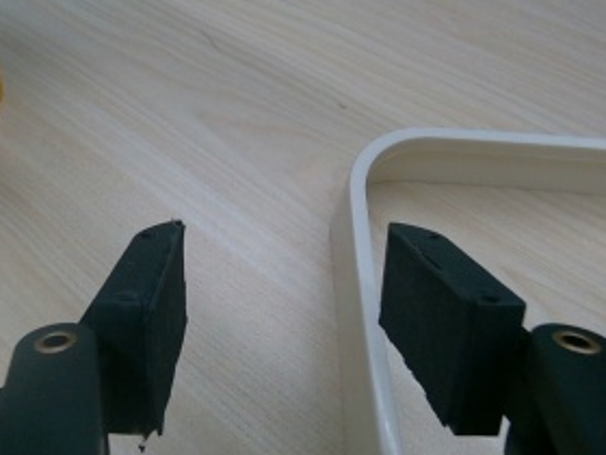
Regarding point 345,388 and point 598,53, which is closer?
point 345,388

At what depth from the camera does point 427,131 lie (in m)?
0.198

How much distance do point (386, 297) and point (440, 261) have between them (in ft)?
0.066

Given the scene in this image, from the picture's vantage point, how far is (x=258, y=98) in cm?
24.7

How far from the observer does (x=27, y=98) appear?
0.724 feet

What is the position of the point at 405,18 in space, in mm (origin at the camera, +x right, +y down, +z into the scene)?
(67, -138, 320)

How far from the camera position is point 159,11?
0.283m

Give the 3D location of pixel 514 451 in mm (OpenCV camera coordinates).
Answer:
(31, 33, 74)

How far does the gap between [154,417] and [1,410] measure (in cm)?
2.5

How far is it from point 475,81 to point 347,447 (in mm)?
222

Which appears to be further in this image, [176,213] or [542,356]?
[176,213]

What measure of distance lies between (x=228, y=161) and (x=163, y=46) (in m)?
0.098

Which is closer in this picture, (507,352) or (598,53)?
(507,352)

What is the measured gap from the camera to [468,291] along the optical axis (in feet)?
0.256

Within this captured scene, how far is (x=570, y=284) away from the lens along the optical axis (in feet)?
0.682

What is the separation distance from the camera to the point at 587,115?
28.3cm

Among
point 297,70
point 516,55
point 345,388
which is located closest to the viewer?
point 345,388

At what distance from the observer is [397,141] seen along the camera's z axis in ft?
0.625

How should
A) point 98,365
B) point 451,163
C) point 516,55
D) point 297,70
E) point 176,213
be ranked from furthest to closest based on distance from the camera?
1. point 516,55
2. point 297,70
3. point 451,163
4. point 176,213
5. point 98,365

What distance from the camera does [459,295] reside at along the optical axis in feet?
0.253

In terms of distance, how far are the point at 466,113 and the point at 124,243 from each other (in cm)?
19.3

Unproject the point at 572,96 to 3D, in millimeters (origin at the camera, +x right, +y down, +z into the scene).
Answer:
(154, -76, 291)

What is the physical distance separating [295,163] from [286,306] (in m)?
0.075
